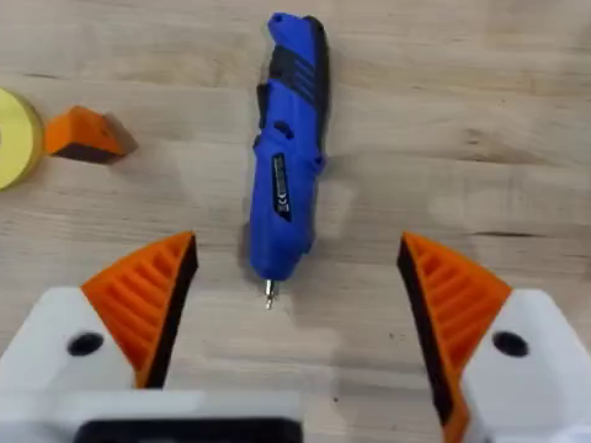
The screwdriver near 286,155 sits 0.333 m from the camera.
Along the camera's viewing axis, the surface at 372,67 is 0.370 m out.
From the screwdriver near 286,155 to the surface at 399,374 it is 0.207 m.
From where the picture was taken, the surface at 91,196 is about 0.377 m away.
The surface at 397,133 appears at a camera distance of 0.373 m.
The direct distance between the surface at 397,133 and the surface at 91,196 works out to 0.261 m.
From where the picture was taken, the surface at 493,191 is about 0.375 m away.
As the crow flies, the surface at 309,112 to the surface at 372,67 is 0.078 m.
